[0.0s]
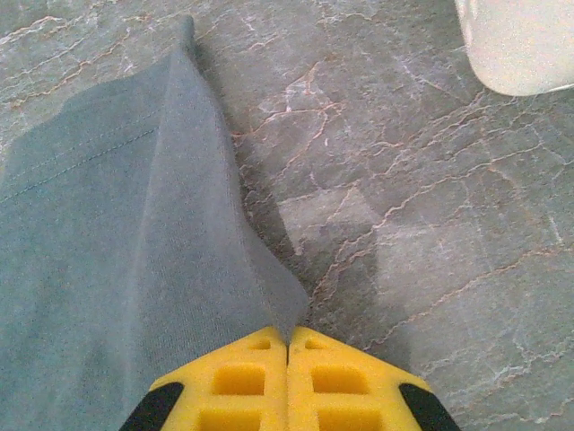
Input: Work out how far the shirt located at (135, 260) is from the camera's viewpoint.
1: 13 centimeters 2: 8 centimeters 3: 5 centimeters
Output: 1
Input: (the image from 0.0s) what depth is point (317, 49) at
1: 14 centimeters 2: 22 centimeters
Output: 1
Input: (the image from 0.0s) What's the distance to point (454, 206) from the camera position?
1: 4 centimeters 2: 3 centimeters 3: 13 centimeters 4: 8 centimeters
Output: 3
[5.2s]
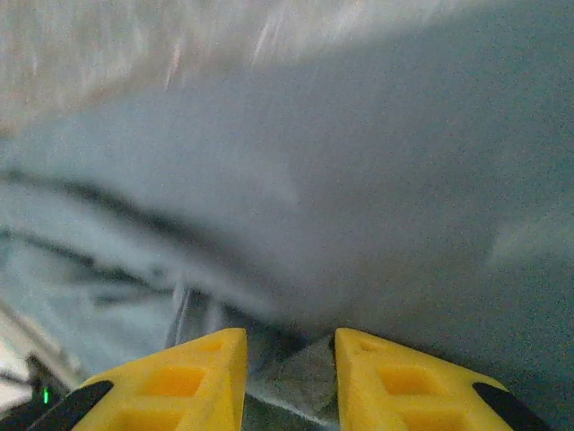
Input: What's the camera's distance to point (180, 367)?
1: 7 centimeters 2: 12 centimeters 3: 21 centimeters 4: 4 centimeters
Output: 1
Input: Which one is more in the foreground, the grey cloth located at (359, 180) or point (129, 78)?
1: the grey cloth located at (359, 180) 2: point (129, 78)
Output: 1
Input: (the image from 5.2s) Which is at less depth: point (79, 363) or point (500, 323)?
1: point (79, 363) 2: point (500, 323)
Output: 2
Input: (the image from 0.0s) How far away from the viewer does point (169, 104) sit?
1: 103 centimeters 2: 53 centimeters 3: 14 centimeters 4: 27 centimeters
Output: 3
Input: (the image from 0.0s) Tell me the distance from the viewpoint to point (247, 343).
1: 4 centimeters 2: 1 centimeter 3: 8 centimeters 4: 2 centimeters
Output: 3
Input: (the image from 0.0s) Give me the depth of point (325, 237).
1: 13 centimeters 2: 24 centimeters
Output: 1
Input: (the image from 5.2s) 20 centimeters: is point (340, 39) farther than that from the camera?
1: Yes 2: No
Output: 2
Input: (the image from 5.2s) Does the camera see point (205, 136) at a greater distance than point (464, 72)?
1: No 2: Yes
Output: 2
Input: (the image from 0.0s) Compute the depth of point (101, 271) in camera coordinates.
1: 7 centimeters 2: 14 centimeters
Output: 2
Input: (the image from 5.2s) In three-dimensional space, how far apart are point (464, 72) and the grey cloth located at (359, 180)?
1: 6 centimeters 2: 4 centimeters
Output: 2
